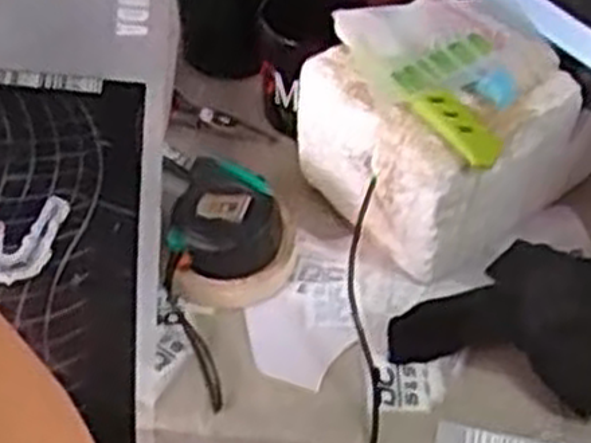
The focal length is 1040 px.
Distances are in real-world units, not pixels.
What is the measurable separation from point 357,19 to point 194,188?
0.527ft

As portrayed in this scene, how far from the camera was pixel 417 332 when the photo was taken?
67.6 cm

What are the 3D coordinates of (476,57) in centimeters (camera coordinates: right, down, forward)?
(11.8, -10.8, 67.5)

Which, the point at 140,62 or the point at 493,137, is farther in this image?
the point at 140,62

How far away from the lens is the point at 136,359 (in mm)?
656

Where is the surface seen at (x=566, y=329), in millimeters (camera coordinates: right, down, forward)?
(168, 67, 640)

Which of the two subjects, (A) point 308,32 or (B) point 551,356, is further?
(A) point 308,32

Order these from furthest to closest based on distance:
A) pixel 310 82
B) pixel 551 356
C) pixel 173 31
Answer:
pixel 173 31 → pixel 310 82 → pixel 551 356

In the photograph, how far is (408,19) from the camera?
0.715m

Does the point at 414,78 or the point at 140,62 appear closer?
the point at 414,78

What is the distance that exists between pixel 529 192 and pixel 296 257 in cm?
17.2

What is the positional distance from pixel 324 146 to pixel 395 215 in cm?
8.4

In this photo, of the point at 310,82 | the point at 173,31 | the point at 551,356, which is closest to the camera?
the point at 551,356

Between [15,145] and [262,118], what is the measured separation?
0.195 metres

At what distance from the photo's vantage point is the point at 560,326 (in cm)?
64.2

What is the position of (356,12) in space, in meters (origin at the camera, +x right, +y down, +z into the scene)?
(0.042, -0.142, 0.709)

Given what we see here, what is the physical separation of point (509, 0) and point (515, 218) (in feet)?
0.503

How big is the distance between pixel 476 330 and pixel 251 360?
0.146 metres

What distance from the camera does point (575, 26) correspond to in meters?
0.697

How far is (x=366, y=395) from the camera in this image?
0.642 m

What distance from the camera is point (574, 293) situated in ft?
2.159

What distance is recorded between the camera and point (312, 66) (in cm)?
71.3

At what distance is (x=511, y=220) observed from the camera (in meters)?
0.732
